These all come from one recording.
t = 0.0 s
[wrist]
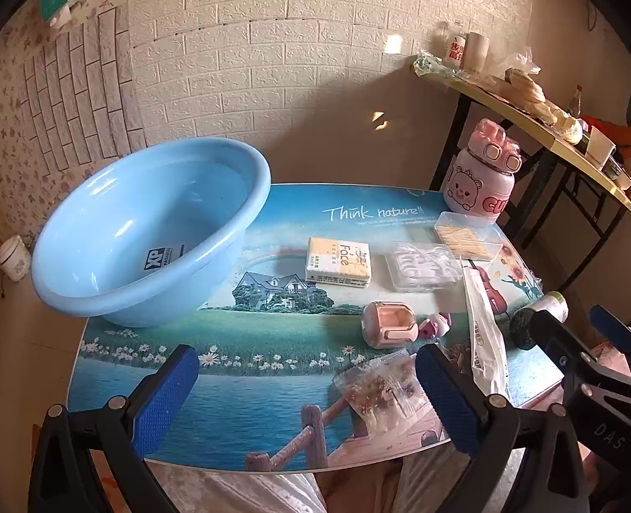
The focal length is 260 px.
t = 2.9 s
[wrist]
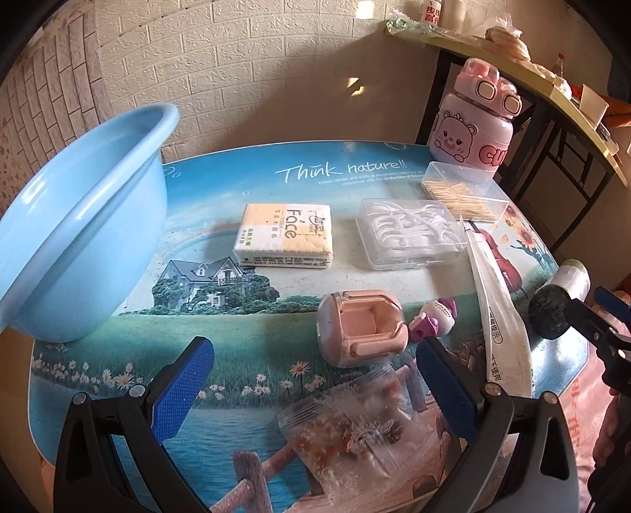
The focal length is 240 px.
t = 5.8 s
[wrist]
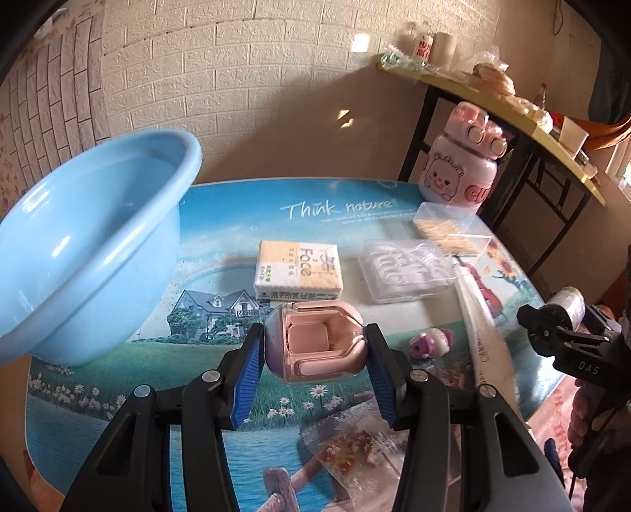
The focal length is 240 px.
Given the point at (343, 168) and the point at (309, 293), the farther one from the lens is the point at (343, 168).
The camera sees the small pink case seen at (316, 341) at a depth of 104 mm.
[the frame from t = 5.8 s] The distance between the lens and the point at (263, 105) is 616 mm.
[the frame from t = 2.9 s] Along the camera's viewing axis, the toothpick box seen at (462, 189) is 221 mm out.
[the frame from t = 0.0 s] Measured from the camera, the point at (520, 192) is 486 mm away.
